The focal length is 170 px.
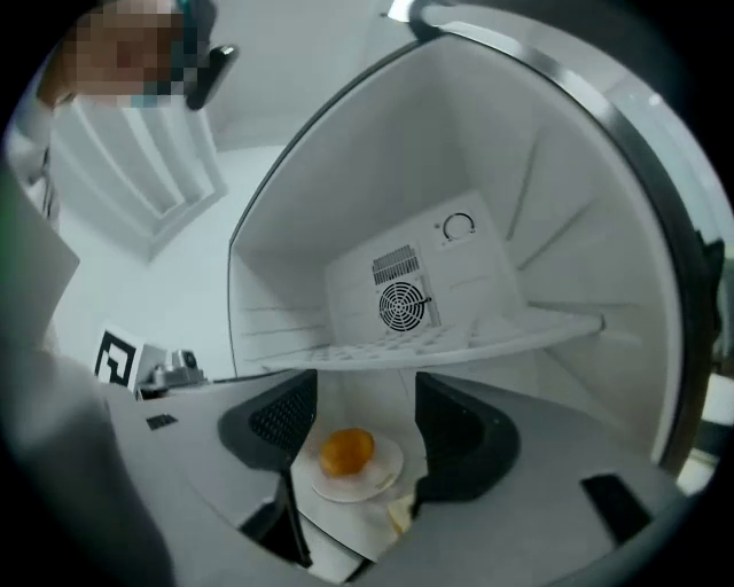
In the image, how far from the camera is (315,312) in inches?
13.77

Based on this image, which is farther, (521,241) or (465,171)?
(465,171)

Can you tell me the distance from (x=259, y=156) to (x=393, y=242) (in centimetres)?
151.1

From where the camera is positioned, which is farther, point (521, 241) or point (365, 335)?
point (365, 335)

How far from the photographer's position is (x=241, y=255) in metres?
0.26

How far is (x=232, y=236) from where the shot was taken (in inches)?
9.78

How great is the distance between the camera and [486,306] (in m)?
0.20

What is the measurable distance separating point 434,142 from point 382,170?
0.06 meters

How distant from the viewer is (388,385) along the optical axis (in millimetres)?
279

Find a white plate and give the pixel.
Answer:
(373, 475)

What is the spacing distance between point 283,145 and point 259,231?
5.260ft

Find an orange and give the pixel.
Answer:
(345, 451)

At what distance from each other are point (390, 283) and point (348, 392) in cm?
24.3

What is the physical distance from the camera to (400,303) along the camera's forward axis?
266 mm

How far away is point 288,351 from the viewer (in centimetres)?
28.0

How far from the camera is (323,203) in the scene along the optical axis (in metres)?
0.21

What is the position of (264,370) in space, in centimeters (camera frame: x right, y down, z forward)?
(-16.4, 13.2, 23.6)

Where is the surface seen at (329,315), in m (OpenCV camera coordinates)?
(-0.082, 0.061, 0.371)

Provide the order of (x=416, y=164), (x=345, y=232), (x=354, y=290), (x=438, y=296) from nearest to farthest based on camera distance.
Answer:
(x=416, y=164), (x=438, y=296), (x=345, y=232), (x=354, y=290)
